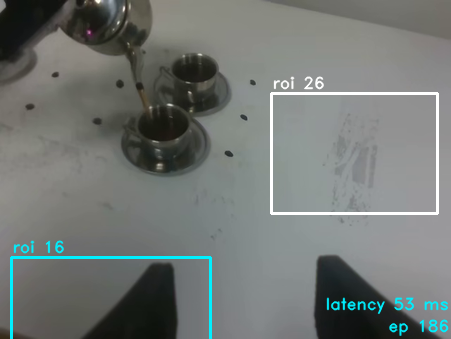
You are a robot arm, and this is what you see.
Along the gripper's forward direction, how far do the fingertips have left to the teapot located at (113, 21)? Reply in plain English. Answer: 28.8 centimetres.
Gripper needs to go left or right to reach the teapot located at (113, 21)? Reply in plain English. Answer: Easy: left.
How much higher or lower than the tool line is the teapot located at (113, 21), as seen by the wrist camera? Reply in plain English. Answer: The teapot located at (113, 21) is 5.3 centimetres up.
